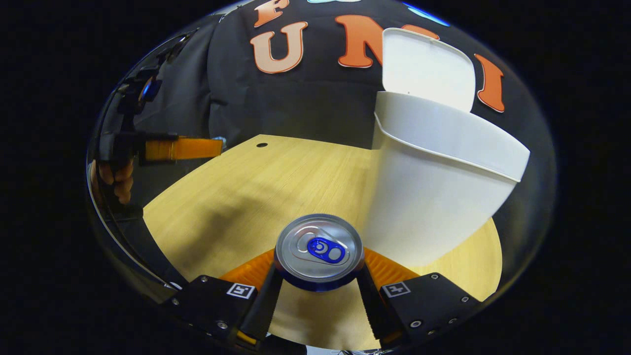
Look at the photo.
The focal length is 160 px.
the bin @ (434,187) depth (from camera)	12.3 cm.
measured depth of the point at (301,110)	62.3 cm.
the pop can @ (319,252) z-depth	10.5 cm.
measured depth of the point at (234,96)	60.4 cm.
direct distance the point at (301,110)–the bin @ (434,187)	64.0 cm.
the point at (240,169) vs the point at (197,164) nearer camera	The point at (240,169).
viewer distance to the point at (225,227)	29.8 cm.
